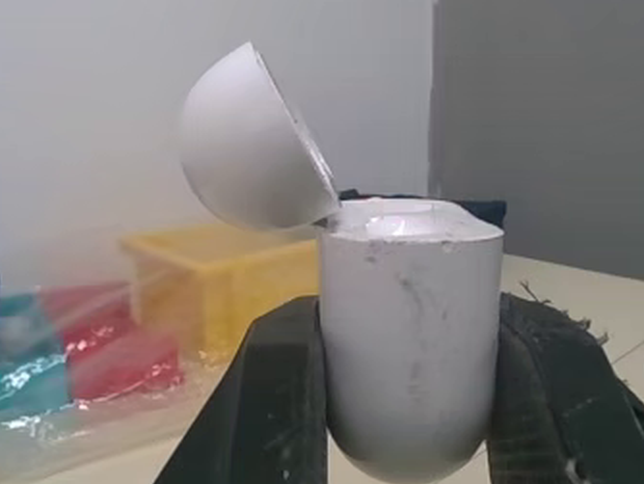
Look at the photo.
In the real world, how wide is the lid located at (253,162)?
About 1.5 cm.
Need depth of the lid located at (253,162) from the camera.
About 8.2 cm.
